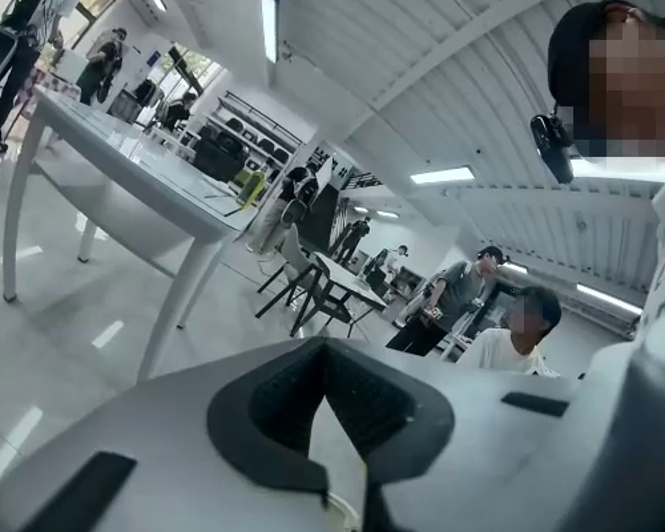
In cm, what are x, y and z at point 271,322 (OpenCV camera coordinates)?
(-50.8, 48.8, 165.3)

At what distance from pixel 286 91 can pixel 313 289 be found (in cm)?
416.3

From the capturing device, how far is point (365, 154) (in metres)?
3.953

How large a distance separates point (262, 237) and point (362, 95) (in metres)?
2.661

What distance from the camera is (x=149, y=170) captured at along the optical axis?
0.971 feet

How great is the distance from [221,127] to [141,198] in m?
3.793

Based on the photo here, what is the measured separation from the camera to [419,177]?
2.902 metres

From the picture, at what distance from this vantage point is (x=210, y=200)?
44.9 cm

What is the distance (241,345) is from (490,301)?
237.69 inches

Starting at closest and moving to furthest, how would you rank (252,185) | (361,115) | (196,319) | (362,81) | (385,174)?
1. (252,185)
2. (196,319)
3. (362,81)
4. (361,115)
5. (385,174)

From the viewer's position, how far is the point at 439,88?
1.554m

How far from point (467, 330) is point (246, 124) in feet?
16.499

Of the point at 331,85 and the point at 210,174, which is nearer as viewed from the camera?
the point at 210,174

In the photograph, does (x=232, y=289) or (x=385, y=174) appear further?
(x=385, y=174)

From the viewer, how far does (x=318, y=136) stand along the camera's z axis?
3672 millimetres

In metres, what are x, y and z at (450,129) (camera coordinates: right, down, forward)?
(1.556, -1.714, 2.042)

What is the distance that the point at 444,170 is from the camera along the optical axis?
7.644 feet

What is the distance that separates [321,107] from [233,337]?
4.120 meters

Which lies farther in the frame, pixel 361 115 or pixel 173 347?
pixel 361 115

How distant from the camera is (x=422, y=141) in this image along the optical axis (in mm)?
2612

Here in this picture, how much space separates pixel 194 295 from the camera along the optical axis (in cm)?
88.8

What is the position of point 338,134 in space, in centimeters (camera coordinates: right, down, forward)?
(15.1, -276.5, 370.9)

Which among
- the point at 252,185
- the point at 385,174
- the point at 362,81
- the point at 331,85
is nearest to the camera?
the point at 252,185
